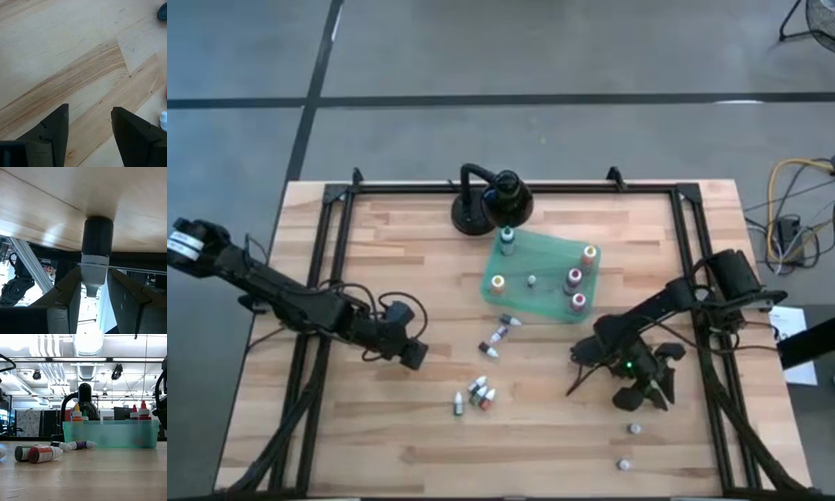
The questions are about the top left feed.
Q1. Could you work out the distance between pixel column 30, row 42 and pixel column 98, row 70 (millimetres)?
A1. 62 millimetres.

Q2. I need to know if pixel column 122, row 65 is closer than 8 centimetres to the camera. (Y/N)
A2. N.

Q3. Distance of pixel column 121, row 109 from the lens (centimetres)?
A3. 9.8 centimetres.

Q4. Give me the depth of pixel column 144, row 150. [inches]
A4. 2.6 inches.

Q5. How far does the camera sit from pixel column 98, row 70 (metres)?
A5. 0.136 metres.

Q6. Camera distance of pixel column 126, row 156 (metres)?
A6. 0.082 metres.

